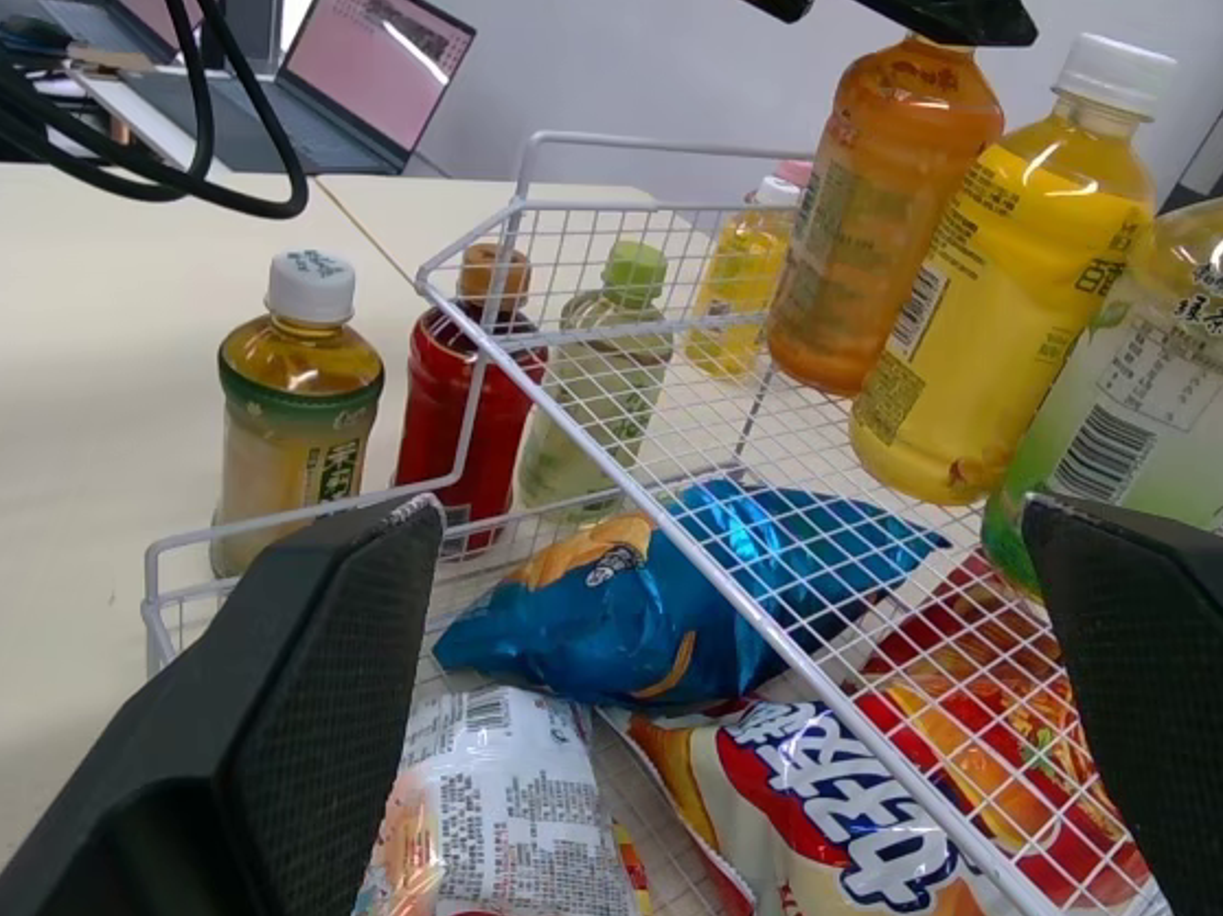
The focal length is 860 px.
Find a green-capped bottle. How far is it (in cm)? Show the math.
Pixel: (299, 373)
Endpoints: (298, 506), (302, 252)
Apparent size = √((302 − 298)² + (506 − 252)²) = 254 px
True size ≈ 9.7 cm
Depth = focal length × true size ÷ apparent size = 860 × 9.7 ÷ 254 = 32.8 cm
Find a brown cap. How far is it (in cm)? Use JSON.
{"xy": [470, 285], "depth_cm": 32.8}
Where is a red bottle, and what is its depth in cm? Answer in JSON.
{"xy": [439, 351], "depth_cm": 36.1}
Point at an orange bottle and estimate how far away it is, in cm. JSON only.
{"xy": [917, 110], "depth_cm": 27.8}
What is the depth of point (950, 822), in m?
0.158
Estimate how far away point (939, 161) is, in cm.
28.2
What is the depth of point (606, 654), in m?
0.287
